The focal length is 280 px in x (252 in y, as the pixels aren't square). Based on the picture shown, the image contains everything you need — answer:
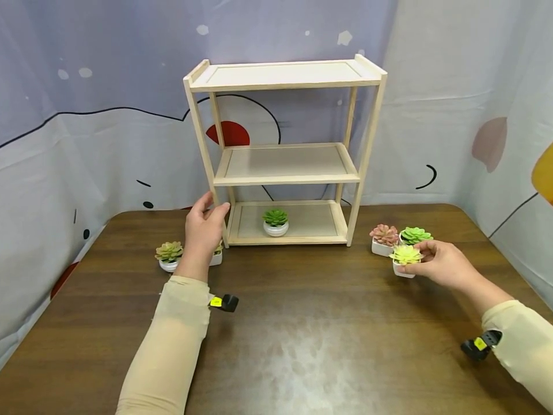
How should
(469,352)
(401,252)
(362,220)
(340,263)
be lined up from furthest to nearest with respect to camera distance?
(362,220) → (340,263) → (401,252) → (469,352)

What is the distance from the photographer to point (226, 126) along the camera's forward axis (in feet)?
2.161

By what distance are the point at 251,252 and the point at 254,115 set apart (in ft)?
1.161

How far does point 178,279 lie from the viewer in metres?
0.436

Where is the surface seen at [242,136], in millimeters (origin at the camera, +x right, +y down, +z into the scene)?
(-83, -188, 675)

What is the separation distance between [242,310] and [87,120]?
0.570 meters

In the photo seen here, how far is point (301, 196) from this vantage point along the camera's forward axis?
81.7 centimetres

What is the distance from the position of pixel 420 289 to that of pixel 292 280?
0.267 meters

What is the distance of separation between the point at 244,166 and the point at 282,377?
17.34 inches

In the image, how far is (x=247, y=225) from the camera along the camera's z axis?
733 millimetres

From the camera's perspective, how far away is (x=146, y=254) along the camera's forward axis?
688 millimetres

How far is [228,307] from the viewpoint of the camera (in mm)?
460

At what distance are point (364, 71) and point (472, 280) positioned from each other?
0.415 metres

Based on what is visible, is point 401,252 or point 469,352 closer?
point 469,352

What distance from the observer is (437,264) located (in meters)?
0.499

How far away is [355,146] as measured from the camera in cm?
66.9

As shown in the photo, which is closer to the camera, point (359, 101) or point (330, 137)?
point (359, 101)

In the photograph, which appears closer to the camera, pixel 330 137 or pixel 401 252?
pixel 401 252

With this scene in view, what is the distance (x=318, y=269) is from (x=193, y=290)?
1.016ft

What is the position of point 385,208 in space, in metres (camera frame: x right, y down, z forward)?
(0.321, 0.005, 0.842)

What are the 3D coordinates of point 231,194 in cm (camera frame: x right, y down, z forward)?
(-12.6, -4.0, 78.6)

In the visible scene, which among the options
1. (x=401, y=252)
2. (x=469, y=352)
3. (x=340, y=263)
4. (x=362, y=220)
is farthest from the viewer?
(x=362, y=220)

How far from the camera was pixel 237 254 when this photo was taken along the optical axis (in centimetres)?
67.6
